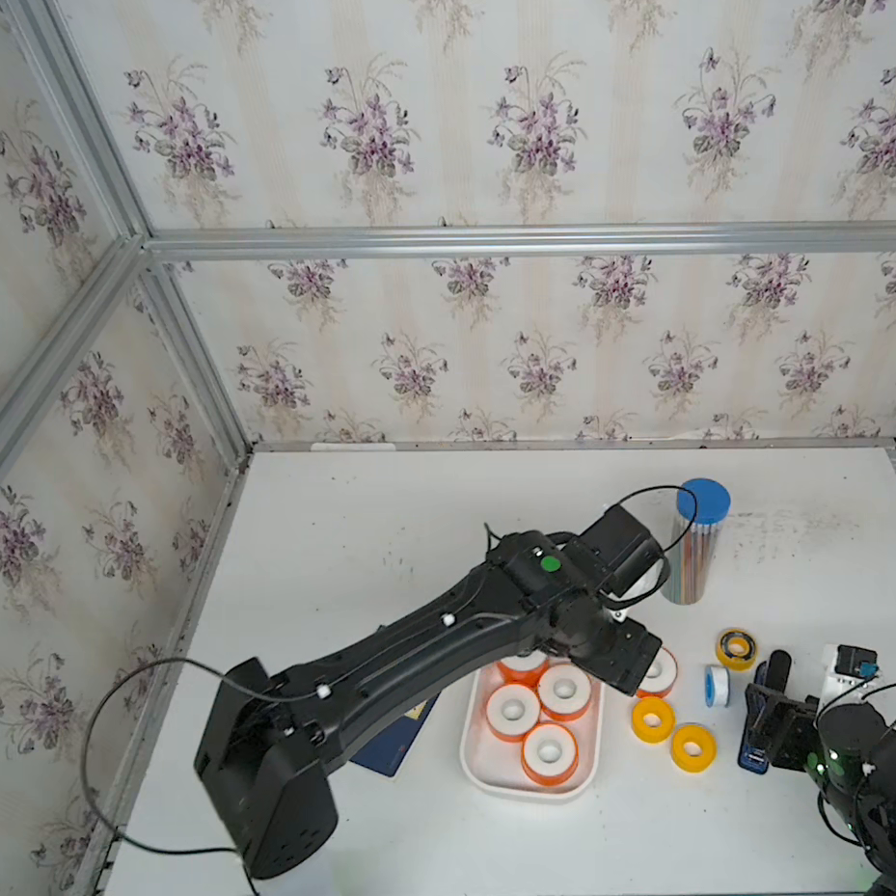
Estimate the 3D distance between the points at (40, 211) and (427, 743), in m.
0.765
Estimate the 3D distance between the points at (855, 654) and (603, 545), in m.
0.303
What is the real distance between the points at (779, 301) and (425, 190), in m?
0.547
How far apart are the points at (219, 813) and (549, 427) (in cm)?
88.2
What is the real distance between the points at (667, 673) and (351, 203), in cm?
76.1
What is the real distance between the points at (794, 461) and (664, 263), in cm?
42.6
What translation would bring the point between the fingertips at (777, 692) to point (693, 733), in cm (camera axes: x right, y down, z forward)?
-8.5, 6.9, 6.7
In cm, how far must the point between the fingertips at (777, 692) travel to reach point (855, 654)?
14.2
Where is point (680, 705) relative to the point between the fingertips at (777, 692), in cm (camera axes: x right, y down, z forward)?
-9.6, 4.2, 10.0
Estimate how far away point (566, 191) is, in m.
0.951
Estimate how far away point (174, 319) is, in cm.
103.5
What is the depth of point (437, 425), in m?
1.244
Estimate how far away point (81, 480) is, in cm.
86.7
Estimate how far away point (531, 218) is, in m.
0.978
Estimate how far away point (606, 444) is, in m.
1.279
